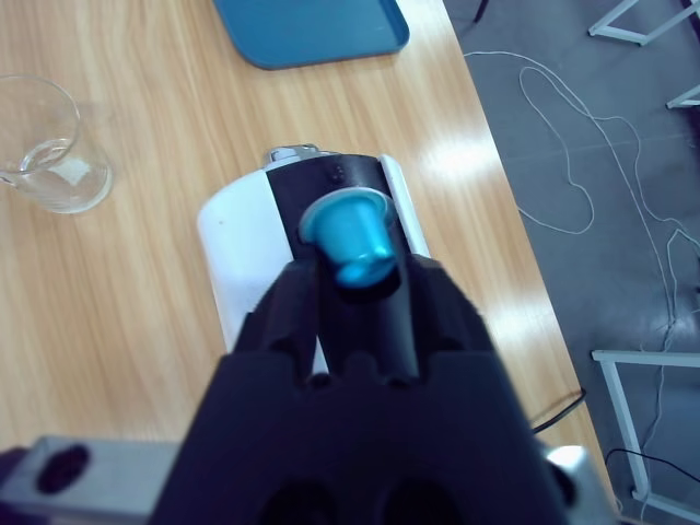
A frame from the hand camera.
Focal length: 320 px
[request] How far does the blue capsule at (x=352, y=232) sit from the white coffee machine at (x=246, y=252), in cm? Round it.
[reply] Around 5 centimetres
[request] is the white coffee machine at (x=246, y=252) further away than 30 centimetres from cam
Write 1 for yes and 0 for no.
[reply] 0
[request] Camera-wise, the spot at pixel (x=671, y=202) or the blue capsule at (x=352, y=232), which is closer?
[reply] The blue capsule at (x=352, y=232)
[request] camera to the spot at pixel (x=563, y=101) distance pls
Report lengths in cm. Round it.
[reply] Around 190 centimetres
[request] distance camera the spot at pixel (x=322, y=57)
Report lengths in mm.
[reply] Around 388 millimetres
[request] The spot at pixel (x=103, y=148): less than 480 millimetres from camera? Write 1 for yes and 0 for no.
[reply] 1
